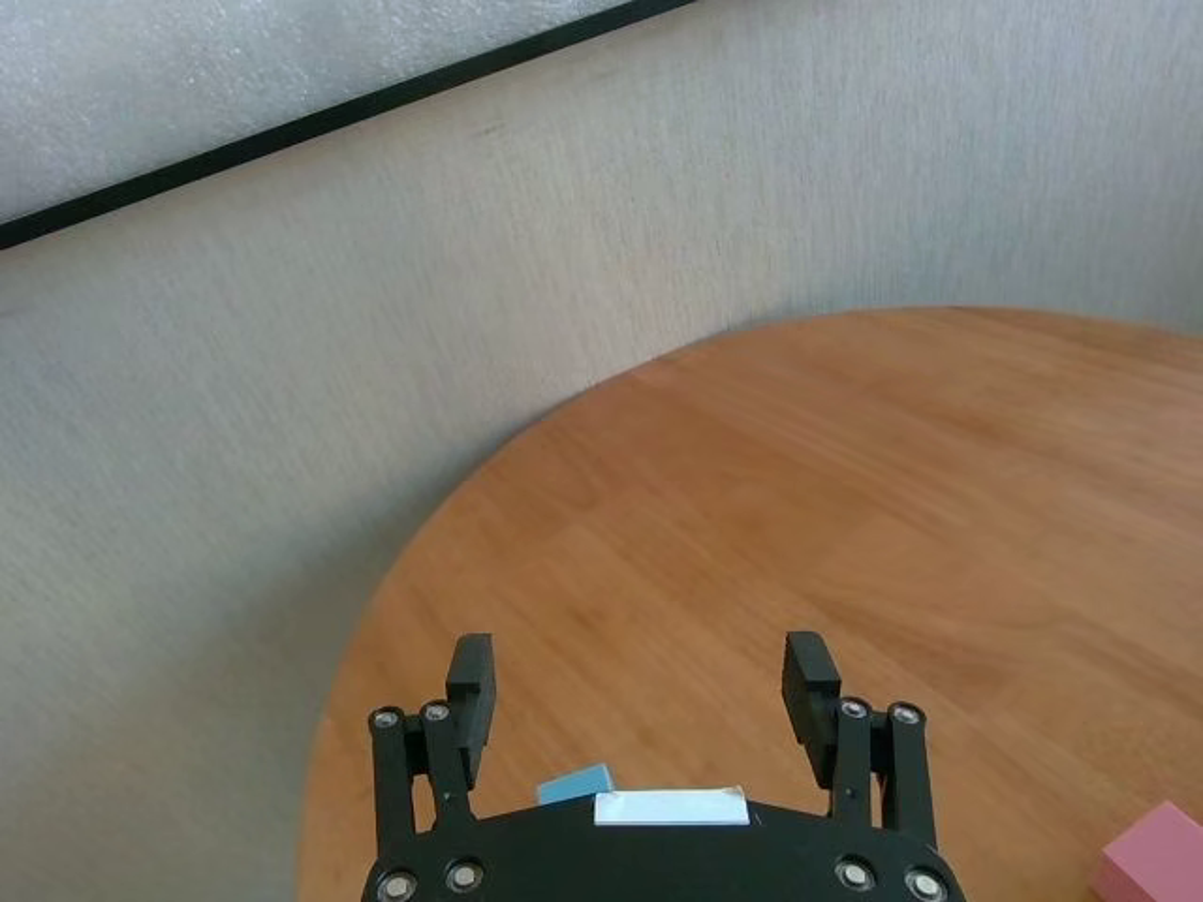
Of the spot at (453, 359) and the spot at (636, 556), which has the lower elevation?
the spot at (636, 556)
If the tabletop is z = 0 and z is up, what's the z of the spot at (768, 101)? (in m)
0.157 metres
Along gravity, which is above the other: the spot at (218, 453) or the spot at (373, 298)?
the spot at (373, 298)
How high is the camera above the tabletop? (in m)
0.316 metres
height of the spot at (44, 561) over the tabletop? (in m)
0.049 metres
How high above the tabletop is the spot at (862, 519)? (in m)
0.000 metres
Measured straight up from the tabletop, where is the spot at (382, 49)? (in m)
0.266 metres
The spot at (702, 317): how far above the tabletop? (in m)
0.017 metres
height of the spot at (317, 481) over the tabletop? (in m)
0.020 metres
